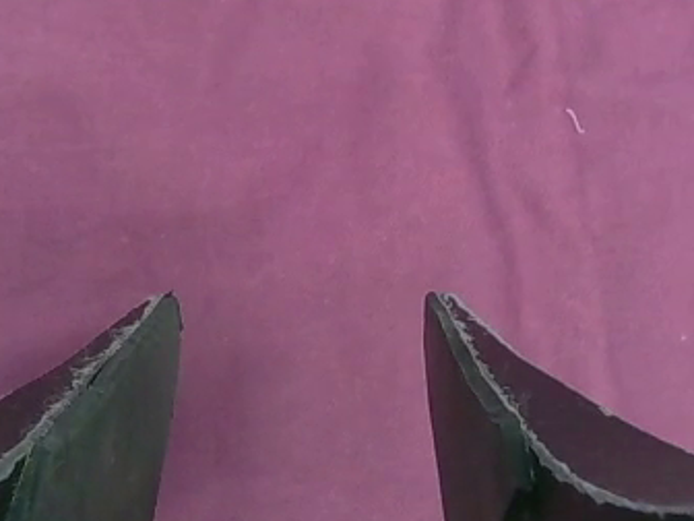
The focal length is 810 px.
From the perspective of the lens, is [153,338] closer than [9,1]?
Yes

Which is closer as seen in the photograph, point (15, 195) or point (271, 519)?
point (15, 195)

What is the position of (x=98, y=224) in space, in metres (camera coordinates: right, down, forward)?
(-0.058, -0.009, 0.189)

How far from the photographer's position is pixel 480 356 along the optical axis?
0.367 feet

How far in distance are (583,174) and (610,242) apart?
2.3 centimetres

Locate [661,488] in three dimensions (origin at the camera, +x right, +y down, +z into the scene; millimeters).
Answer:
(25, 18, 66)

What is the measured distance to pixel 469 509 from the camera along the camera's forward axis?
0.106 metres

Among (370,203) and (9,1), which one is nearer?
(9,1)

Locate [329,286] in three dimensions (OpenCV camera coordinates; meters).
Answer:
(-0.005, 0.006, 0.213)

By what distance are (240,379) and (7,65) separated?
93 mm

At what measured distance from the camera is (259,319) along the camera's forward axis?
205mm

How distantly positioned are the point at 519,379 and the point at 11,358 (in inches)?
4.86

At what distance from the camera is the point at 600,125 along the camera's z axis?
0.254 meters

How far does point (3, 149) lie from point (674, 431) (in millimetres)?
214

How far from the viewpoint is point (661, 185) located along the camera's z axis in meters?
0.264

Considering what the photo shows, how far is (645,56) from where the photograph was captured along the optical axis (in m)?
0.264

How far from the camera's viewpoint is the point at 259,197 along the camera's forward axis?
20.6 cm

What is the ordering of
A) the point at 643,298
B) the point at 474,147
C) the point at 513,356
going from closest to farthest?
the point at 513,356 → the point at 474,147 → the point at 643,298

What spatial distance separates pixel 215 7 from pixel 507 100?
9.2 cm

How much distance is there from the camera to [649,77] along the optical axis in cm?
26.5

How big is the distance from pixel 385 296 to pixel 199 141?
65 mm

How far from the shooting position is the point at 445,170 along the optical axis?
229 mm

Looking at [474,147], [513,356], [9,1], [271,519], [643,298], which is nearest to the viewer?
[513,356]
